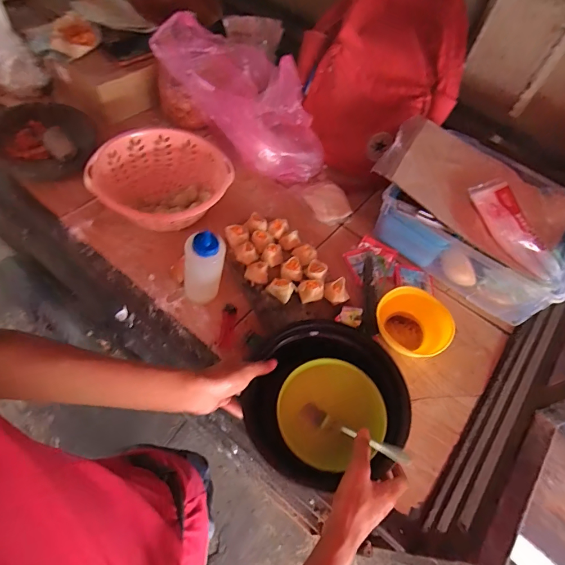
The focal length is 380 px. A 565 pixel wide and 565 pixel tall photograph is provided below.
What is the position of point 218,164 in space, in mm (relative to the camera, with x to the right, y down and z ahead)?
(-132, -241, 791)

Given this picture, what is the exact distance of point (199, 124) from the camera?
0.916 meters

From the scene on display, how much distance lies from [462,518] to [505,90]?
0.878m

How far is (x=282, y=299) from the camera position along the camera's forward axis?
2.271 ft

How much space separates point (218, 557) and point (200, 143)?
4.017ft

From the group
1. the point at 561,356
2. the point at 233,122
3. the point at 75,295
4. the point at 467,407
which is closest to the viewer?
the point at 561,356

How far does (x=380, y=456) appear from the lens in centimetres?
49.8

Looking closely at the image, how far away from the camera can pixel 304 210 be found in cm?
83.8

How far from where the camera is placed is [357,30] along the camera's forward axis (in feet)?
2.762

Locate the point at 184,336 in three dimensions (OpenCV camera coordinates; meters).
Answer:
(-0.165, 0.091, 0.644)

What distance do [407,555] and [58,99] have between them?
109.5 centimetres

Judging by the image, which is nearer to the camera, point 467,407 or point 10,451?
point 10,451

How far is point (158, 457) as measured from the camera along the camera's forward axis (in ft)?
1.561

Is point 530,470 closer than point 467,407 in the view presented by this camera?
Yes

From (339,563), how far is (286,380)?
0.759 ft

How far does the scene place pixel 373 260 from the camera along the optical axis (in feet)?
2.588

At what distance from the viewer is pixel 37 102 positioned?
870 mm

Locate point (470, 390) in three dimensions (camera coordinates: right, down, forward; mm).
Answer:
(325, 187, 660)

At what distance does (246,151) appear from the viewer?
800 mm

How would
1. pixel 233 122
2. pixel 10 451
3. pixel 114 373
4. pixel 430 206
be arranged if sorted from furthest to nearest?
1. pixel 233 122
2. pixel 430 206
3. pixel 114 373
4. pixel 10 451

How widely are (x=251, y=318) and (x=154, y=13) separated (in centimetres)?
83.5

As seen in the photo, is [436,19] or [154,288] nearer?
[154,288]

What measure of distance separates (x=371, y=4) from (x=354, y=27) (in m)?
0.058
